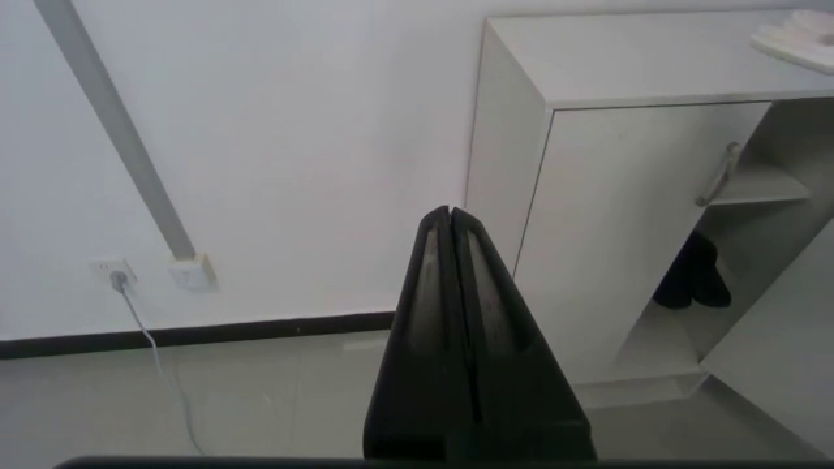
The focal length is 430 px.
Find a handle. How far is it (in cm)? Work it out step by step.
Position in the image: (705, 199)
Endpoints: (703, 206), (739, 145)
Span in pixels = √((739 − 703)² + (206 − 145)²) = 71 px
Physical span ≈ 7.8 cm
Depth = focal length × physical span / span in pixels = 430 × 7.8 / 71 = 47.2 cm
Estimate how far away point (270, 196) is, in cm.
76.1
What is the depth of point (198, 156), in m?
0.692
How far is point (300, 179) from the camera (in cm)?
74.3
